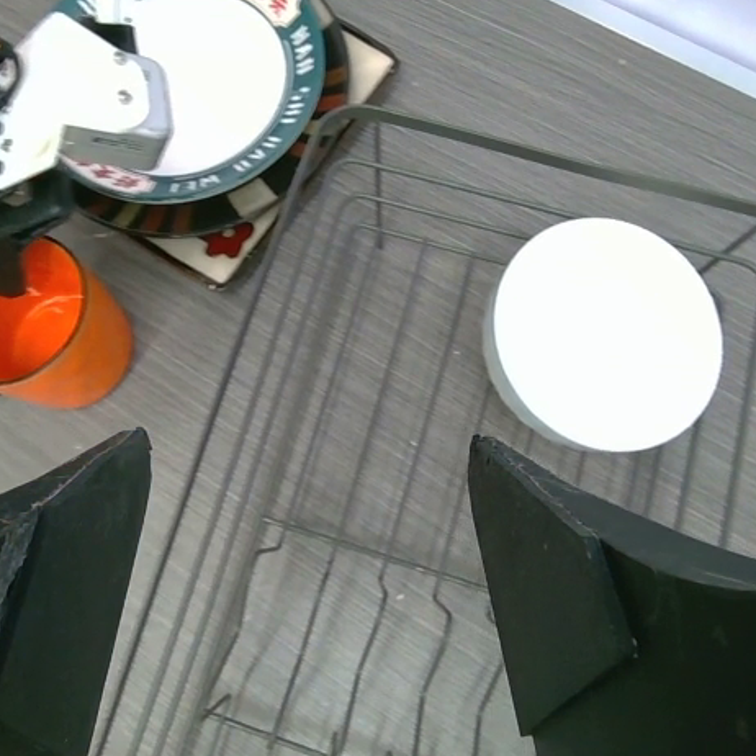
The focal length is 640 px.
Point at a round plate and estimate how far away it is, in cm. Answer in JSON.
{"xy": [239, 51], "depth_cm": 43.6}
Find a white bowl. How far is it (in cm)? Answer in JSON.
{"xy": [603, 324], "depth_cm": 31.6}
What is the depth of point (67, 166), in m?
0.409
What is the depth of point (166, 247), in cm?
41.6
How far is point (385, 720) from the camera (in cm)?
35.6
